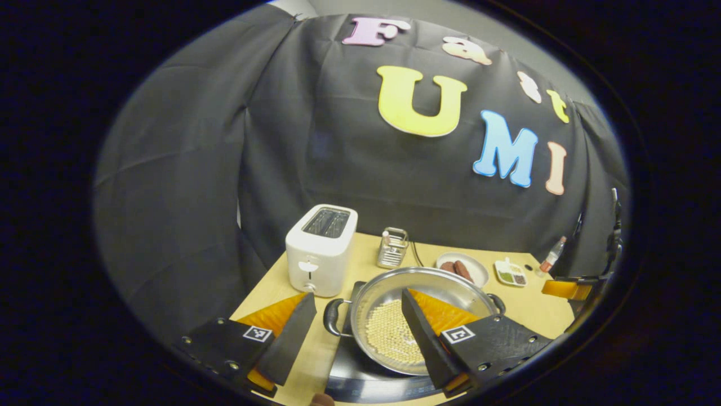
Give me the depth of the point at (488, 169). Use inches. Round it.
17

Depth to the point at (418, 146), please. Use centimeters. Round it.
45

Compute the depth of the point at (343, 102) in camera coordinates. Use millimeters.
424

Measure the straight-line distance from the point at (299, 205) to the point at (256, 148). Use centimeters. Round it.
26

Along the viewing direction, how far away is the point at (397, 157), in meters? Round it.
0.47

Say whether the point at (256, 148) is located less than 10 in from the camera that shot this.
No

